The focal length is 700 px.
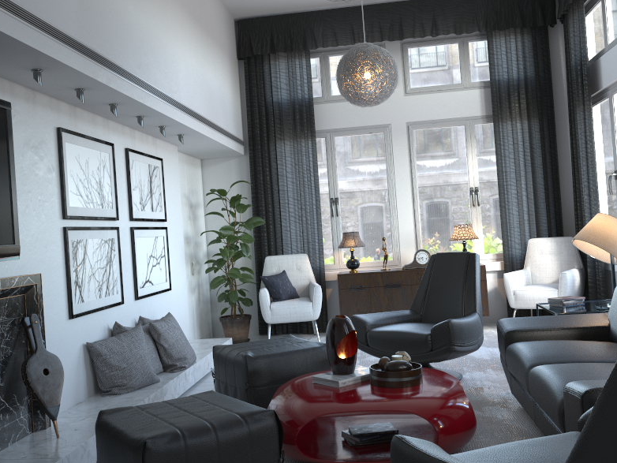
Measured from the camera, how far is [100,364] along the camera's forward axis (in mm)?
4104

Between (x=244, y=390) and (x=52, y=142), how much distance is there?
1.75 meters

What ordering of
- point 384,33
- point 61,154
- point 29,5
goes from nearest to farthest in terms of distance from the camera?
1. point 29,5
2. point 61,154
3. point 384,33

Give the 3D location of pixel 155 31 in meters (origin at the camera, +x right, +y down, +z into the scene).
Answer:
(-1.01, -1.32, 4.58)

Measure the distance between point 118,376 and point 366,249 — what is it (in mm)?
3626

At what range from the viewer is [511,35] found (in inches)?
274

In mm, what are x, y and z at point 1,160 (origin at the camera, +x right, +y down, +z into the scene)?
(-1376, -319, 3104)

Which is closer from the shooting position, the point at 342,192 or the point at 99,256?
the point at 99,256

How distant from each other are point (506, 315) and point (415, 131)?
2076 millimetres

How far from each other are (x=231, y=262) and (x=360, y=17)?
2.79 m

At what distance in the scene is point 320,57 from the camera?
726cm

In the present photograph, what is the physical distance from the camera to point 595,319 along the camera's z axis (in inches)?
159

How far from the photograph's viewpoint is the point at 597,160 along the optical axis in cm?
651

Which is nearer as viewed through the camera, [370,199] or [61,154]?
[61,154]

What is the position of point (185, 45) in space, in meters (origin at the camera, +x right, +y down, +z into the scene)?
(-0.94, -1.42, 5.29)

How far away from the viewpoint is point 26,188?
3539 mm

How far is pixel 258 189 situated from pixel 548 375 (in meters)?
4.66

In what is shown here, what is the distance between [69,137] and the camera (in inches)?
159

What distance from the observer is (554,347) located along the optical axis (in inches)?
140

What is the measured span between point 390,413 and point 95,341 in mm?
1782

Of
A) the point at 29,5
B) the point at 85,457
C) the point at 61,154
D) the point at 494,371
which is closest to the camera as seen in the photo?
the point at 29,5

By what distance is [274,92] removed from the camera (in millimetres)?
7186

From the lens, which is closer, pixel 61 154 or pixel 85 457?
pixel 85 457
